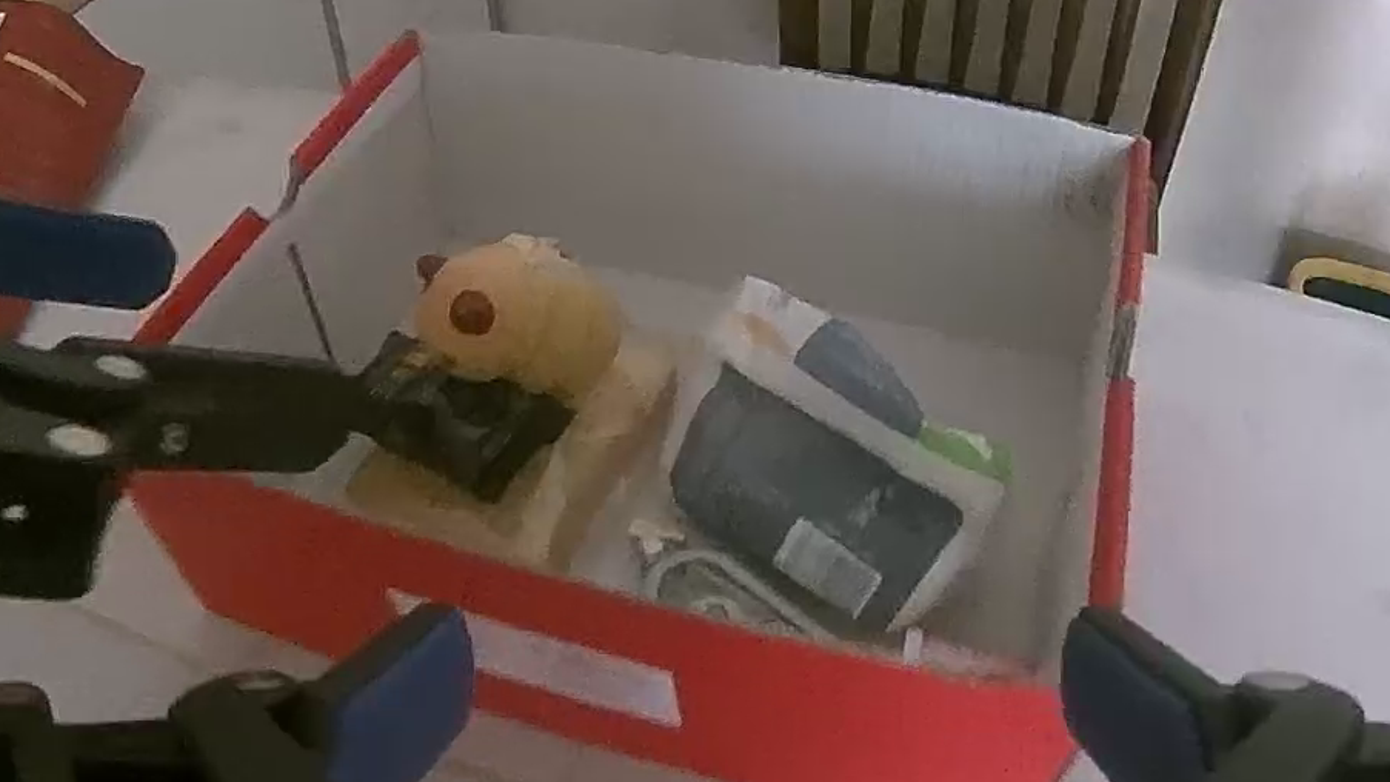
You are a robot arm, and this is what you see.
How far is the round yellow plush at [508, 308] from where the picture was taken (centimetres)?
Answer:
In this image, the depth of the round yellow plush at [508, 308] is roughly 33.2 cm.
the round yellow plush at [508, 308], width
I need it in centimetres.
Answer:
In reality, the round yellow plush at [508, 308] is 4.4 cm wide.
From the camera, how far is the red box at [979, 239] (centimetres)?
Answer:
In camera coordinates, the red box at [979, 239] has a depth of 40.9 cm.
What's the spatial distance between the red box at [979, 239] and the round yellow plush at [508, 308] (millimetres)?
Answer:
From the red box at [979, 239] to the round yellow plush at [508, 308] it is 173 mm.
